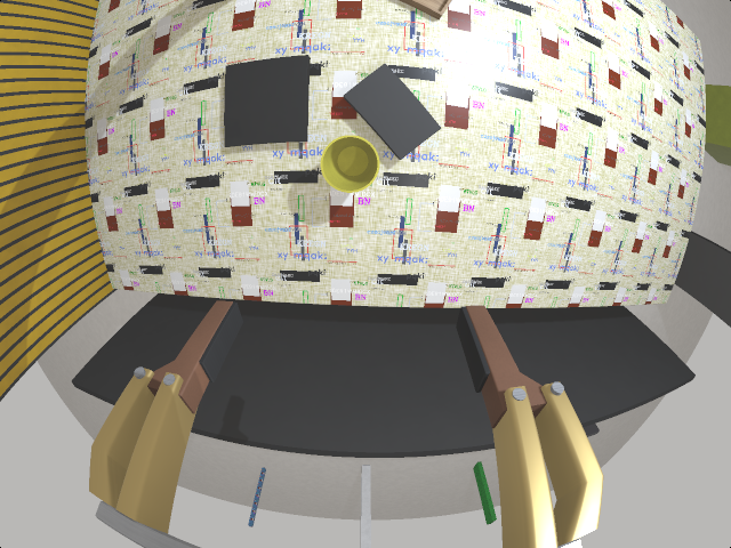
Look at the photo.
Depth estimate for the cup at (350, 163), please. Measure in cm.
About 44.6 centimeters
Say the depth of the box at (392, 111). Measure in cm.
About 38.5 centimeters
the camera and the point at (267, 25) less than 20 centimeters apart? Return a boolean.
False
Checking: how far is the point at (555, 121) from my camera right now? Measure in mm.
About 399 millimeters
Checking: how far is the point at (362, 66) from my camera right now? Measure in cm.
About 37.7 centimeters
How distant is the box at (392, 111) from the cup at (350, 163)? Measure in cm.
About 11.2 centimeters
